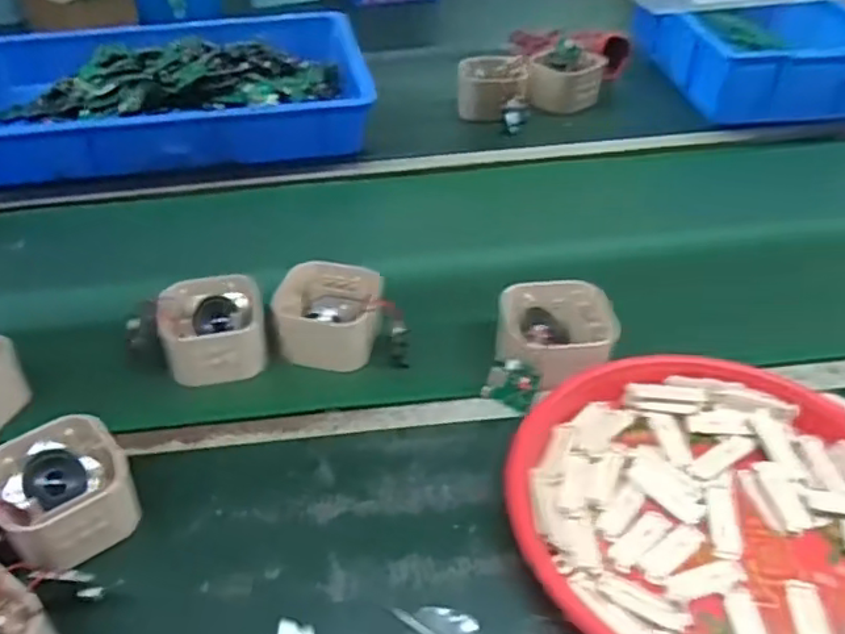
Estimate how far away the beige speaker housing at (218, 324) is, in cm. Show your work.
Opposite edges: (211, 276), (211, 386)
Real size ≈ 10.2 cm
Apparent size = 386 - 276 = 110 px
Focal length ≈ 740 px
Distance = focal length * real size / apparent size = 740 * 10.2 / 110 = 68.6 cm
